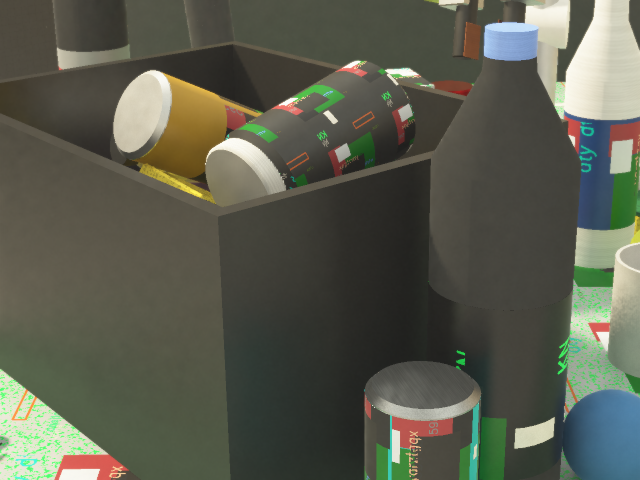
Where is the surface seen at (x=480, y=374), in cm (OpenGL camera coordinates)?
(9.6, -8.0, -68.6)

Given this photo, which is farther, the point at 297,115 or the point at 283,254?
the point at 297,115

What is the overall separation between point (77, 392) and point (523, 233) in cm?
36.4

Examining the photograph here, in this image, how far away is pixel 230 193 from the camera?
30.69 inches

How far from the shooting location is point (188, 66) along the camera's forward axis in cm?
105.9

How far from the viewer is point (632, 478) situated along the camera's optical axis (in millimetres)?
739

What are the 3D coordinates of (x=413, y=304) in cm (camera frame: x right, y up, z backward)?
(6.1, -4.2, -75.6)

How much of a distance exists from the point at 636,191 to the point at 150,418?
58.2cm

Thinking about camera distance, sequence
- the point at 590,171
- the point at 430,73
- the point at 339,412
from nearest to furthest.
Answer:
the point at 339,412 < the point at 590,171 < the point at 430,73

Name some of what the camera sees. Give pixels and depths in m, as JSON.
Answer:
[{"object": "can", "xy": [174, 123], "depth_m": 0.802}, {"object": "jar", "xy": [315, 136], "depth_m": 0.767}]

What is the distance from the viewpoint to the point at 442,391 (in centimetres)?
64.6

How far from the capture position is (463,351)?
68.7cm

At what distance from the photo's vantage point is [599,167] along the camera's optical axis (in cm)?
109.7

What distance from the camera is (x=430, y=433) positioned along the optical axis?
62.9 cm

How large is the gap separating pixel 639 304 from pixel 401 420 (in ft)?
1.122

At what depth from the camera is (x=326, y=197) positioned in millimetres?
680

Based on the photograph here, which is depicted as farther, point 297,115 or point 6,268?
point 6,268

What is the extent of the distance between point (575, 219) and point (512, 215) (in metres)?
0.049
